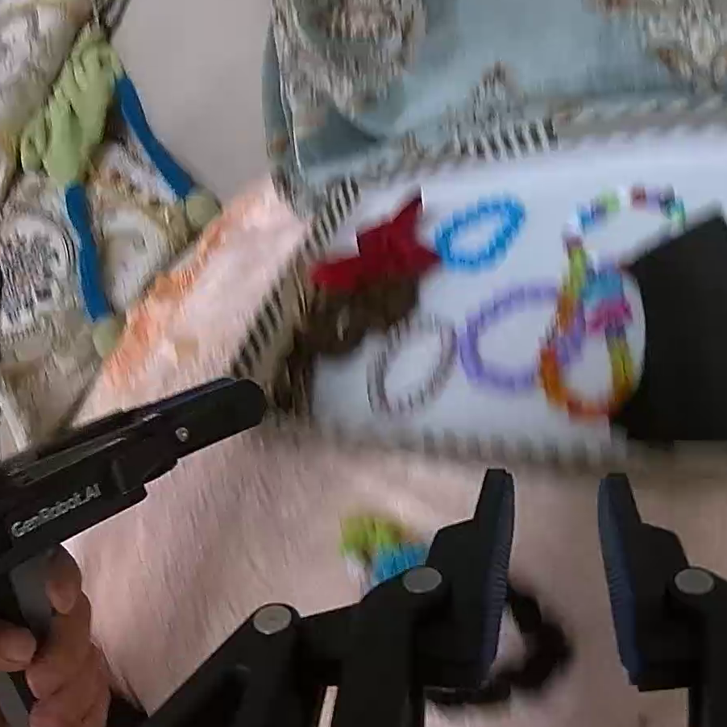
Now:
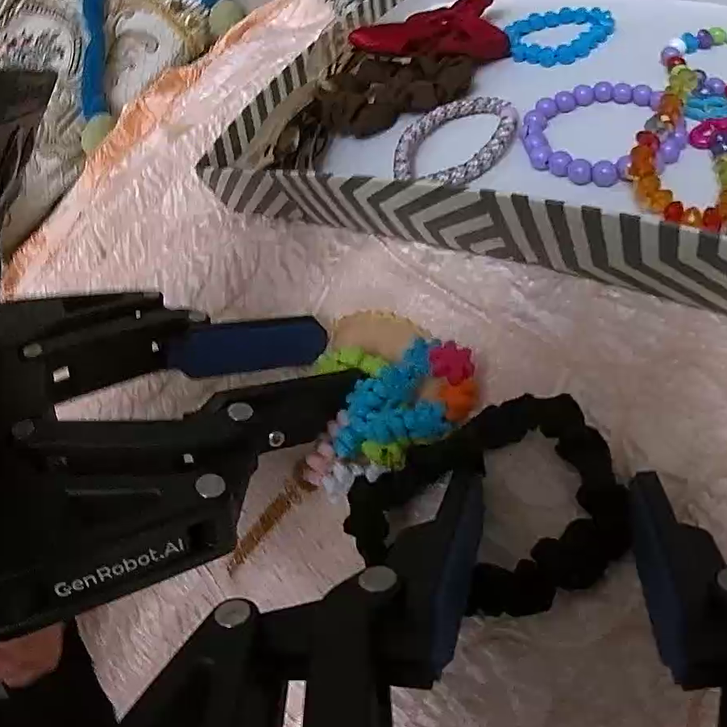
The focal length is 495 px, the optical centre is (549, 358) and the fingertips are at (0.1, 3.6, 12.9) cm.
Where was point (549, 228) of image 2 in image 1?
[488, 448]
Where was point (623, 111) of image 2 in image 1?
[534, 309]
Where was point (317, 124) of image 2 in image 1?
[302, 360]
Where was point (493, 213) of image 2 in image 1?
[448, 439]
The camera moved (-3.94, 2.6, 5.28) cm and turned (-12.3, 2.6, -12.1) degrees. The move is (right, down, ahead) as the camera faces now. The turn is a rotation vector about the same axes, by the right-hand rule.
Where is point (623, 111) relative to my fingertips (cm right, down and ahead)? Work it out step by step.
In image 1: (534, 309)
Lens distortion: too large to triangulate
Depth: about 19.2 cm
Right of the camera: about 3.2 cm
Down from the camera: about -10.6 cm
Offset = (right, down, depth) - fingertips = (3.2, -10.6, 19.2) - (0.1, 3.6, 12.9) = (3.1, -14.2, 6.3) cm
Would the fingertips close on that exact spot? no
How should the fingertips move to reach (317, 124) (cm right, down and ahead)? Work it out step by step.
In image 1: (302, 360)
Lens distortion: too large to triangulate
Depth: about 20.5 cm
Right of the camera: about -11.4 cm
Down from the camera: about -11.6 cm
Offset = (right, down, depth) - fingertips = (-11.4, -11.6, 20.5) - (0.1, 3.6, 12.9) = (-11.5, -15.2, 7.6) cm
Would the fingertips close on that exact spot? no
